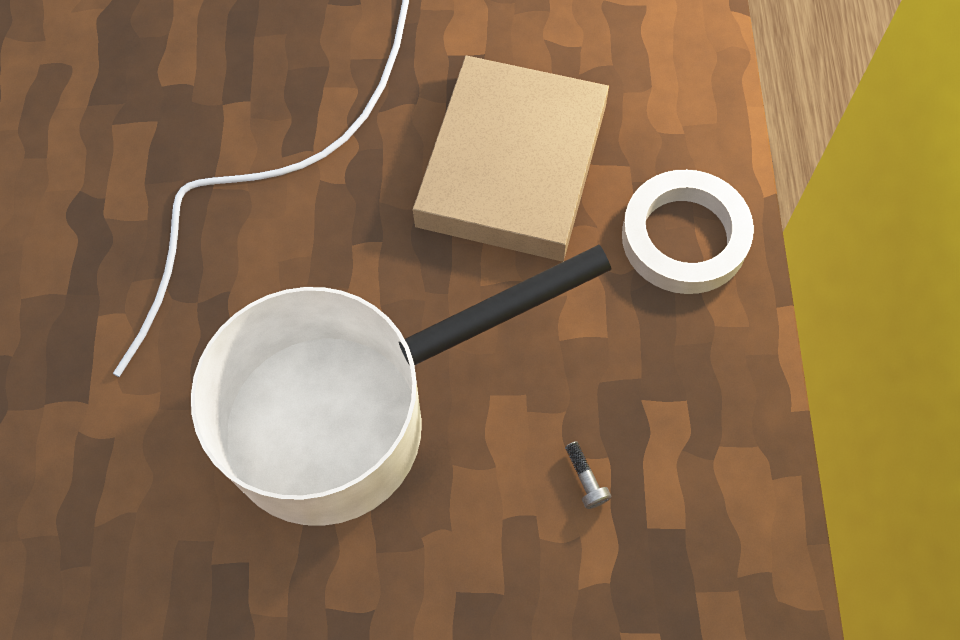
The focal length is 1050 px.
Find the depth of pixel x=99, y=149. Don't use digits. nine hundred ninety-three millimetres
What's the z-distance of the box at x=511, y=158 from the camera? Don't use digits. nine hundred forty-one millimetres
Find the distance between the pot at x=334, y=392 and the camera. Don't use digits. eight hundred eighty-five millimetres
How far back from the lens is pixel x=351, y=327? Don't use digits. eight hundred seventy-six millimetres
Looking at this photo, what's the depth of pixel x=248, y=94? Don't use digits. one thousand fifteen millimetres
